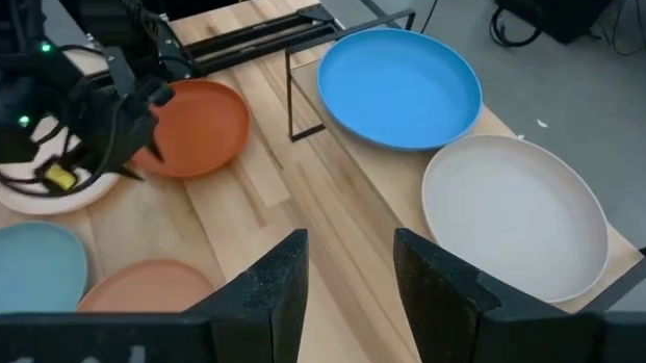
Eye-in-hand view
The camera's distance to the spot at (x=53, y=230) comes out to 46.7 centimetres.
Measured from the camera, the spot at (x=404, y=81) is 43.0 centimetres away.
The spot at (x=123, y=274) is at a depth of 43.8 centimetres.
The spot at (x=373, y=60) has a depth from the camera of 44.1 centimetres.
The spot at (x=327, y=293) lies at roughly 45.0 centimetres from the camera.
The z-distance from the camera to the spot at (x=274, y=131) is 58.7 centimetres.
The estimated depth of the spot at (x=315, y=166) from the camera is 55.4 centimetres.
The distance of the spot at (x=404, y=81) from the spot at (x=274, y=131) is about 24.8 centimetres.
